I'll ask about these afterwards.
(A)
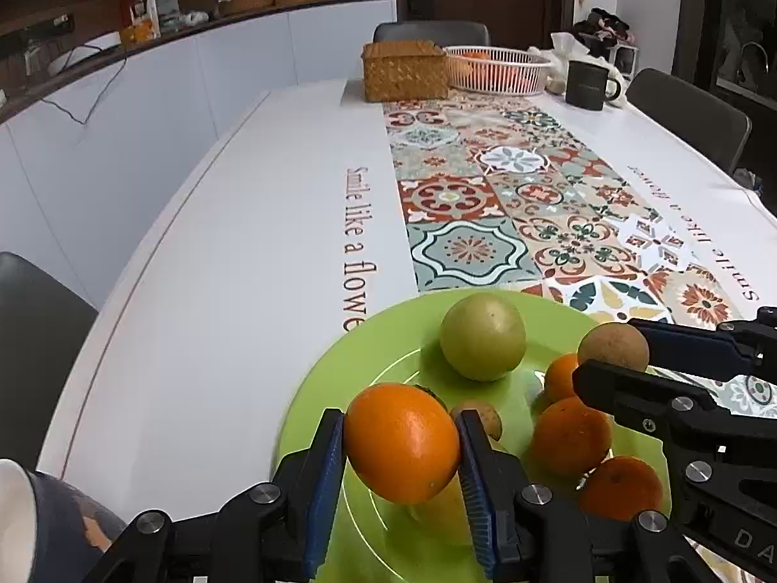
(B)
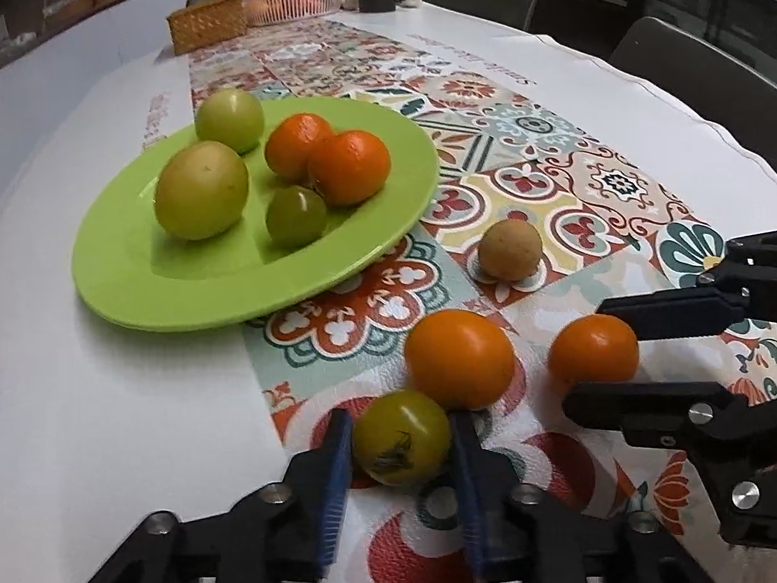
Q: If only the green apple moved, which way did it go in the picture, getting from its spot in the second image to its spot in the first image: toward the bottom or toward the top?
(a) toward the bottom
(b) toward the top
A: a
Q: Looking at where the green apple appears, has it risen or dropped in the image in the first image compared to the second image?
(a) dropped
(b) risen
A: a
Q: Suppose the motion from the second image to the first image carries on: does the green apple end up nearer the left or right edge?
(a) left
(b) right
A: b
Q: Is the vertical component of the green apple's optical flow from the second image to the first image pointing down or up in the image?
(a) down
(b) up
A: a
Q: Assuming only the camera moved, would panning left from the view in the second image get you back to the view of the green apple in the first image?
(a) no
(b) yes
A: b
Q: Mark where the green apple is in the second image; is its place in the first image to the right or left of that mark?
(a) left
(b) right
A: b
